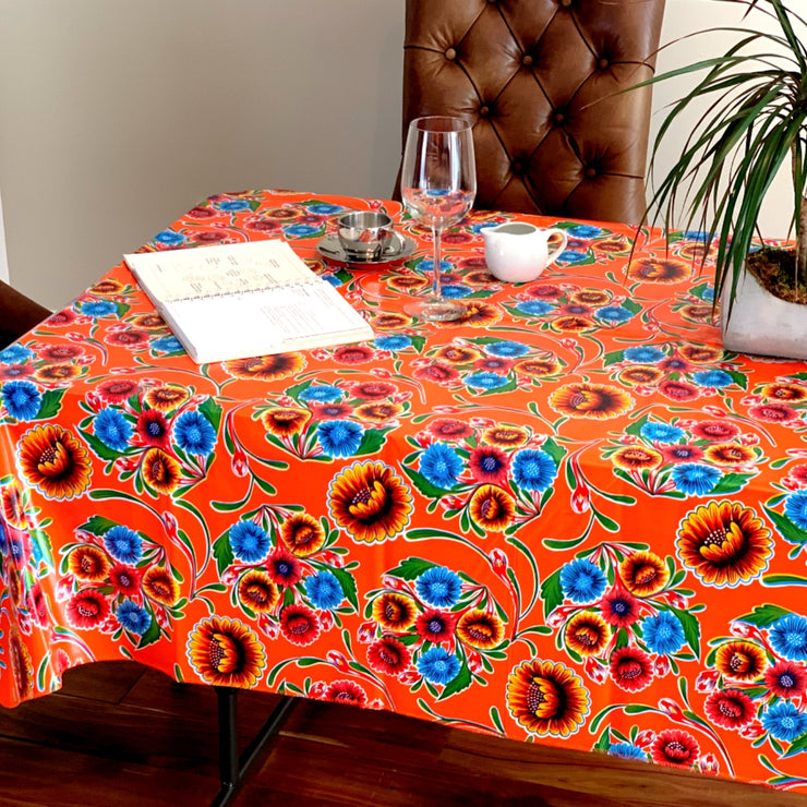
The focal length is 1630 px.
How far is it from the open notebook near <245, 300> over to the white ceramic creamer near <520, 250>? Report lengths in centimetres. 32.6
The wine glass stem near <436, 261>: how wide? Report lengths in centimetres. 0.7
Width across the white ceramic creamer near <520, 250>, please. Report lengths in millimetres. 95
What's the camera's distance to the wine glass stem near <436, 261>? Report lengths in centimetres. 182.6
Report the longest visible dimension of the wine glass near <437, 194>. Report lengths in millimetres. 221
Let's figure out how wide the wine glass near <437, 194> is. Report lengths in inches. 3.1
